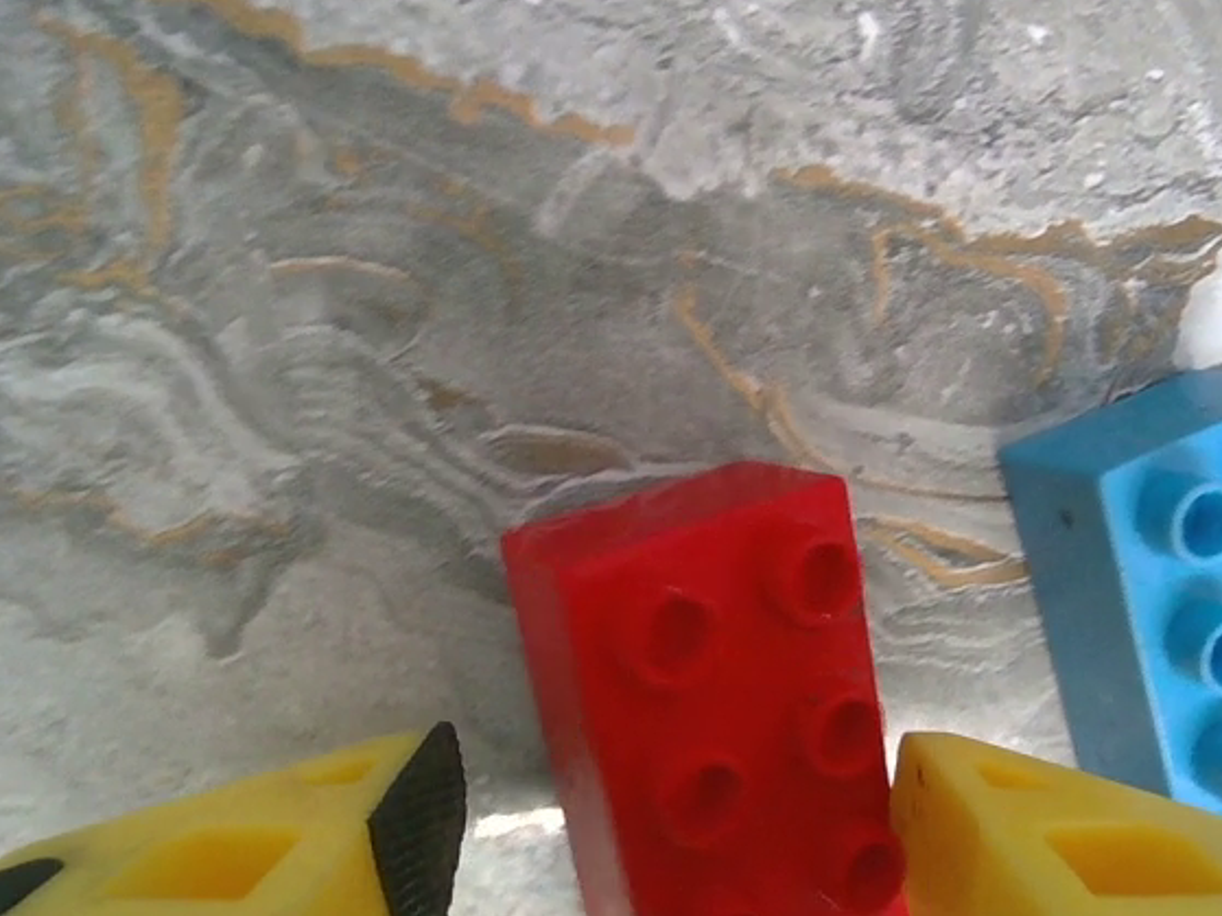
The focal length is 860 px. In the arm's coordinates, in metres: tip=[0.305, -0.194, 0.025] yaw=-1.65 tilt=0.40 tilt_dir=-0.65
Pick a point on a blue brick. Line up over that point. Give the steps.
Blue brick: pixel (1183, 510)
Going straight down, the gripper lands at: (669, 780)
Gap right in the picture ≈ 0.054 m
Gap up in the picture ≈ 0.029 m
Picture right, in the arm's axes = (cos(yaw), sin(yaw)) = (cos(-1.65), sin(-1.65)) = (-0.079, -0.997)
Picture up, in the arm's axes = (-sin(yaw), cos(yaw)) = (0.997, -0.079)
Move = gap right * picture right + gap up * picture up = 0.054 * (-0.079, -0.997) + 0.029 * (0.997, -0.079) = (0.025, -0.056) m
Target = tip + move = (0.305, -0.194) + (0.025, -0.056) = (0.330, -0.250) m
Distance to move = sqrt(0.025^2 + (-0.056)^2) = 0.061 m
Lined up before the move (within 0.02 m)? 0.061 >= 0.02, so no
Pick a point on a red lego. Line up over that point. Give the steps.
Red lego: pixel (694, 611)
Going straight down, the gripper lands at: (669, 780)
Gap right in the picture ≈ 0.000 m
Gap up in the picture ≈ 0.023 m
Picture right, in the arm's axes = (cos(yaw), sin(yaw)) = (cos(-1.65), sin(-1.65)) = (-0.079, -0.997)
Picture up, in the arm's axes = (-sin(yaw), cos(yaw)) = (0.997, -0.079)
Move = gap right * picture right + gap up * picture up = 0.000 * (-0.079, -0.997) + 0.023 * (0.997, -0.079) = (0.023, -0.002) m
Target = tip + move = (0.305, -0.194) + (0.023, -0.002) = (0.328, -0.196) m
Distance to move = sqrt(0.023^2 + (-0.002)^2) = 0.023 m
Lined up before the move (within 0.02 m)? 0.023 >= 0.02, so no
